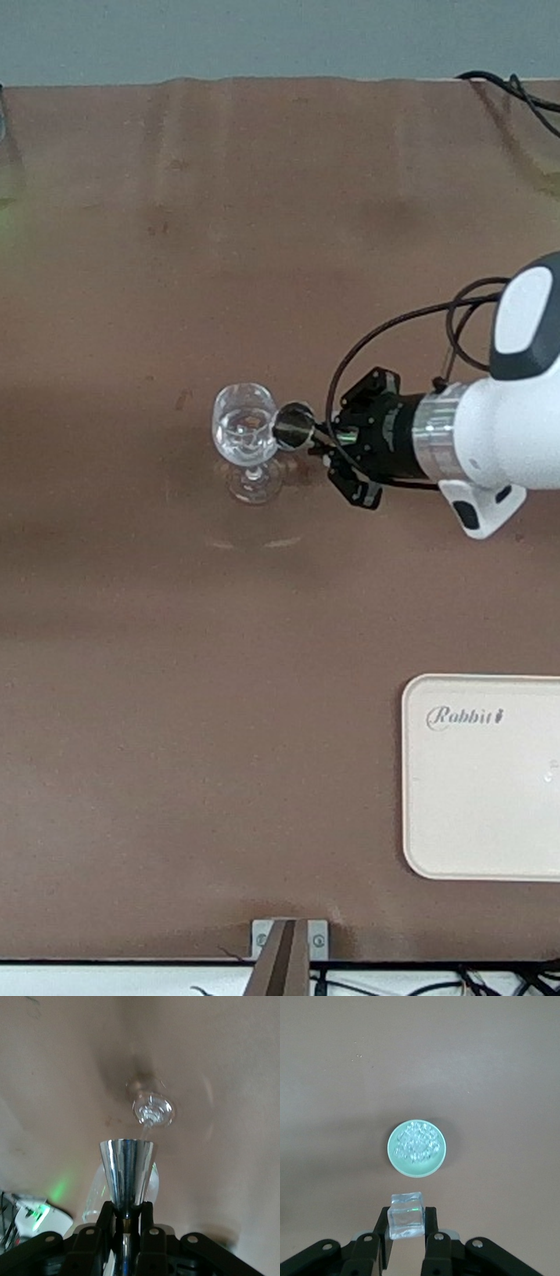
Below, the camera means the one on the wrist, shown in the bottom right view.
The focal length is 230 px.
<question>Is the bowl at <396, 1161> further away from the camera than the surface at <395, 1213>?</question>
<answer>yes</answer>
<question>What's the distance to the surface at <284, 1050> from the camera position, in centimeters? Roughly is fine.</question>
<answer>Close to 53 centimeters.</answer>
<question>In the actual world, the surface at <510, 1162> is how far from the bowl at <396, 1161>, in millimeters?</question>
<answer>It's about 289 millimeters.</answer>
